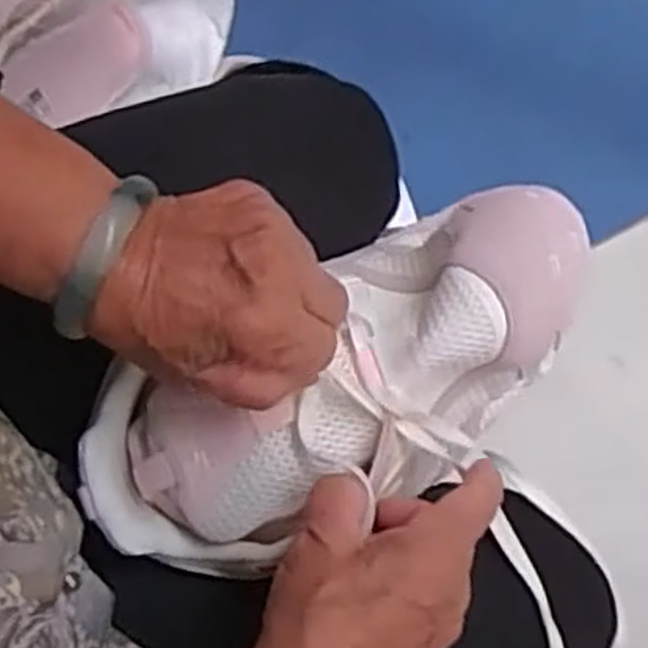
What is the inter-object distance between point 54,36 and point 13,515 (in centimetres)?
38.6

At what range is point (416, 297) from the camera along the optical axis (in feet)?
1.435

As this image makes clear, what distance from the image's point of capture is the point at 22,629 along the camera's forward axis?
33.9cm

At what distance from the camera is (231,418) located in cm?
40.7

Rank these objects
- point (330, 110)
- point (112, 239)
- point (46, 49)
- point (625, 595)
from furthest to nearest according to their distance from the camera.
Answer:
point (625, 595)
point (46, 49)
point (330, 110)
point (112, 239)

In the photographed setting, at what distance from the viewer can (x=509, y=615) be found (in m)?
0.581

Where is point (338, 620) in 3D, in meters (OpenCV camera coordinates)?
(0.005, 0.106, 0.337)

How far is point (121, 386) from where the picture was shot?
43.1 cm

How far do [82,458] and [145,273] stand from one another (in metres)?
0.124

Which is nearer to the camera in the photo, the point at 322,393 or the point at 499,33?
the point at 322,393

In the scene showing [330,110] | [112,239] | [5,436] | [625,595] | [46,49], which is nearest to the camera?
[112,239]

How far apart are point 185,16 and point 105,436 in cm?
37.6

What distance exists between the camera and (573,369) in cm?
86.0

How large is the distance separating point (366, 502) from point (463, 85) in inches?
24.13

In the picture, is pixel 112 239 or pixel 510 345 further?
pixel 510 345

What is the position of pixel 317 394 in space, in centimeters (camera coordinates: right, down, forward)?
(-0.3, 3.1, 41.2)

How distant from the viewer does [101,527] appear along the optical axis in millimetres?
420

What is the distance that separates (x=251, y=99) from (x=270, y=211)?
0.520 ft

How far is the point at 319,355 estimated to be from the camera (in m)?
0.358

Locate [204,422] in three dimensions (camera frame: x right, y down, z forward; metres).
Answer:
(-0.052, 0.043, 0.409)

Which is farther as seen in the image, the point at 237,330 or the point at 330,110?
the point at 330,110

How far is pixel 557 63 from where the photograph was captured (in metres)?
0.886

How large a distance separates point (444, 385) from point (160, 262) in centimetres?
14.7
